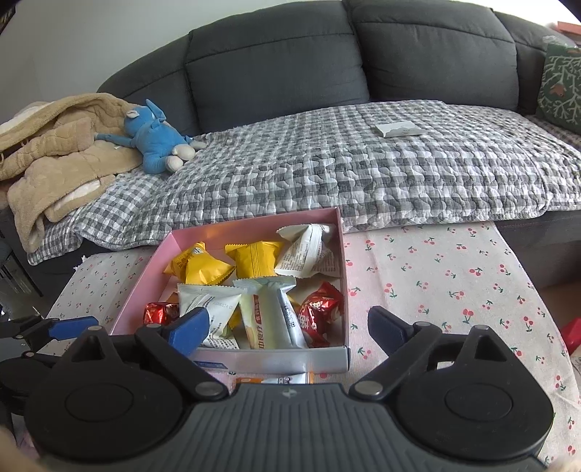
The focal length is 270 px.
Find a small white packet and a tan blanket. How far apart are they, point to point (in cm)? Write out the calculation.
Small white packet: at (309, 256), depth ≈ 28.6 cm
Tan blanket: at (67, 169), depth ≈ 55.8 cm
Offset across the image ≈ 69.2 cm
Depth offset = 55.8 - 28.6 = 27.2 cm
Distance = √(offset across the image² + depth offset²) = √(69.2² + 27.2²) = 74.4 cm
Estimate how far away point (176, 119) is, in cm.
79.4
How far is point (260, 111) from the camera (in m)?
0.74
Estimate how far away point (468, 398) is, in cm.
4.4
